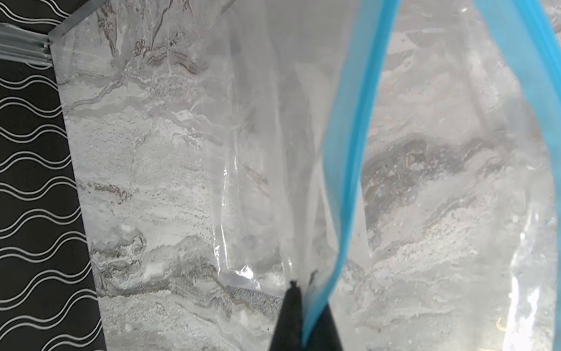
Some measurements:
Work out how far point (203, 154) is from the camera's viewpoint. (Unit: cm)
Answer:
Looks like 38.3 cm.
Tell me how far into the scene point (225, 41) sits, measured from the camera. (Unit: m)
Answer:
Roughly 0.356 m.
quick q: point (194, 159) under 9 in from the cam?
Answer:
No
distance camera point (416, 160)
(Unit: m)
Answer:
The camera is 0.275 m from point (416, 160).
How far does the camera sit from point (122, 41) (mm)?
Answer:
The depth is 430 mm.
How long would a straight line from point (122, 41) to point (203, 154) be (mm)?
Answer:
They're about 194 mm apart.
